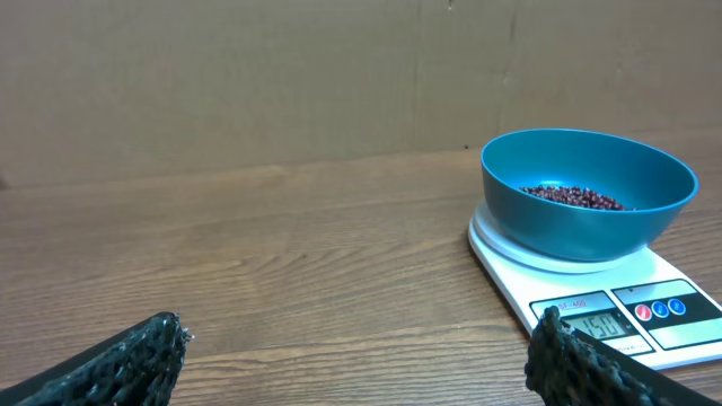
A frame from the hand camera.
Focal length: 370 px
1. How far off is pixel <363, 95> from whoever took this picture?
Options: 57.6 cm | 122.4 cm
57.6 cm
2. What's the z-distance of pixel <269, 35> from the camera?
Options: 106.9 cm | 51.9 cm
51.9 cm
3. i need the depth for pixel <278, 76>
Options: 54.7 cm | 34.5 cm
54.7 cm
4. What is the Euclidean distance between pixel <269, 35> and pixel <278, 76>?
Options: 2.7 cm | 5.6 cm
5.6 cm
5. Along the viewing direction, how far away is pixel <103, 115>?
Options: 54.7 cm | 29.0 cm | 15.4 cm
54.7 cm
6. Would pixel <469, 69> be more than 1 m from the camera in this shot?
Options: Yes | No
No
